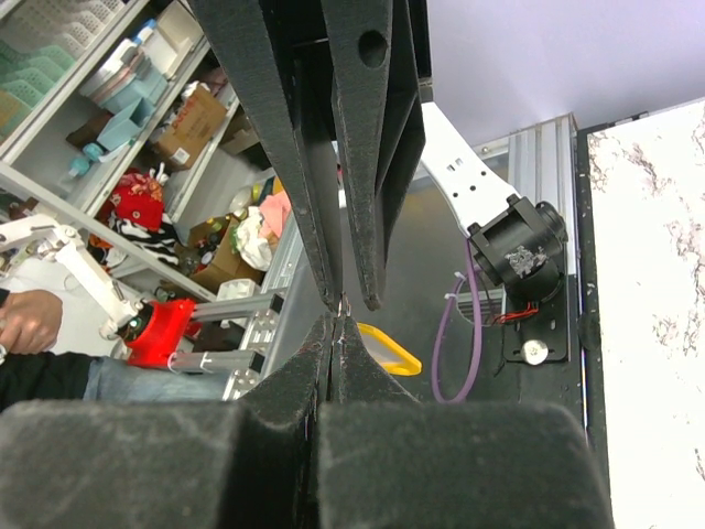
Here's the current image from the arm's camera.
Depth estimate for the spot at (98, 476), please. I need it in centimetres. No need to be exact. -> 3 cm
In terms of distance to the camera, which is greater: the spot at (510, 28) or the spot at (116, 338)? -> the spot at (116, 338)
Work out how far the spot at (459, 505) is from the camera's viewpoint. I need it in centimetres. No need to be exact. -> 3 cm
How far back from the lens is the spot at (590, 108) in centimetres? No need to be exact. -> 63 cm
Range to the spot at (145, 443) in centimetres? No need to be exact. -> 3 cm
How much distance separates the camera from the spot at (576, 57) in centimetres? No need to be exact. -> 57 cm
how far is it the spot at (116, 338) to the spot at (576, 57)
I need it in centimetres. No need to be exact. -> 100 cm
If I drew a straight line from the spot at (145, 443) to the spot at (510, 28), how long would it be in centimetres? No need to be exact. -> 66 cm
